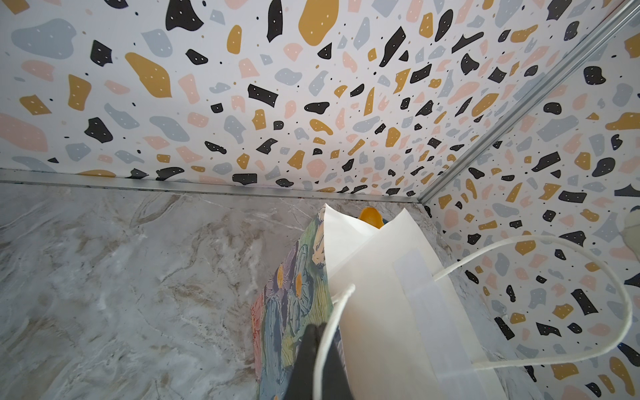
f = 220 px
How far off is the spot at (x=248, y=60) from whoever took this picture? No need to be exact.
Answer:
I'd say 34 centimeters.
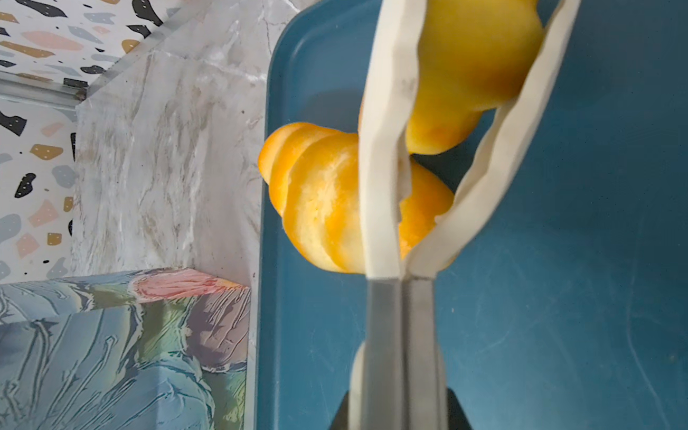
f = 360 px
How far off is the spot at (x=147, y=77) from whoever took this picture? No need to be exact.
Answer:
I'd say 44 centimeters.
